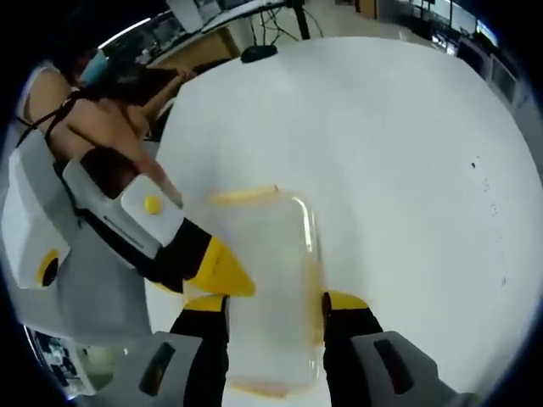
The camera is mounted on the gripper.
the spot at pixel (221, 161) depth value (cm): 26
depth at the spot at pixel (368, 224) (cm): 18
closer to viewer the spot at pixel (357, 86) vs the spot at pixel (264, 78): spot at pixel (357, 86)
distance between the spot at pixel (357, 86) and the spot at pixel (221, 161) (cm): 28
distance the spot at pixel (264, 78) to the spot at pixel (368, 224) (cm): 35
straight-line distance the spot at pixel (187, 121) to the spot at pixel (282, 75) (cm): 23
